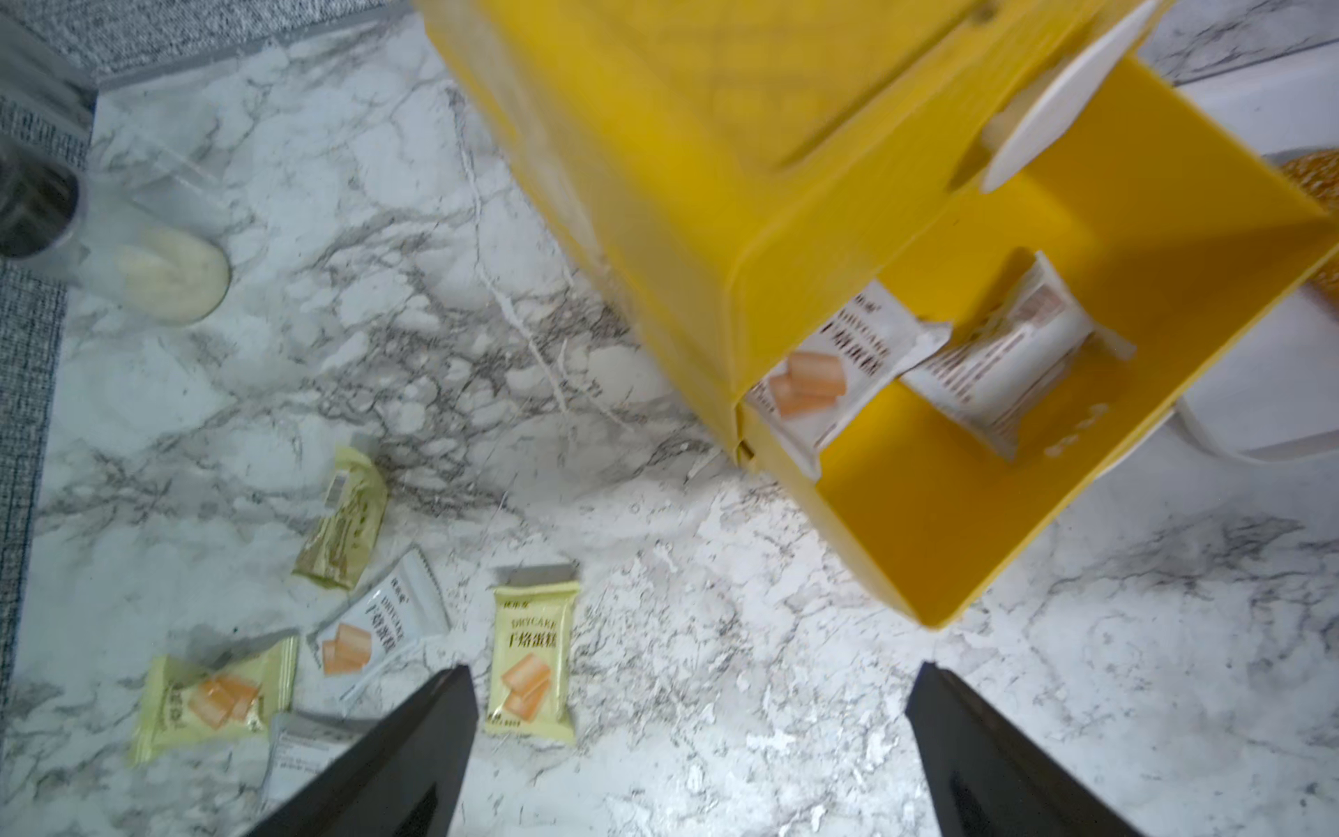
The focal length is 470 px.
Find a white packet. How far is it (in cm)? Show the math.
Location: (872, 338)
Edge pixels: (778, 440), (904, 306)
Span in pixels = sqrt((904 - 778)^2 + (440 - 306)^2) = 184 px
True span: about 6.7 cm
Distance from the camera = focal length * true span / span in pixels = 470 * 6.7 / 184 = 17.1 cm
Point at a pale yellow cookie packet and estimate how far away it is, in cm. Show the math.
Location: (532, 632)
Edge pixels: (493, 660), (568, 662)
Span in pixels = sqrt((568 - 493)^2 + (662 - 660)^2) = 75 px
True span: about 4.4 cm
Distance from the camera = focal length * true span / span in pixels = 470 * 4.4 / 75 = 27.6 cm
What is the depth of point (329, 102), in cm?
38.2
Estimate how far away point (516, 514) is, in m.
0.299
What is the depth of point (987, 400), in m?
0.188
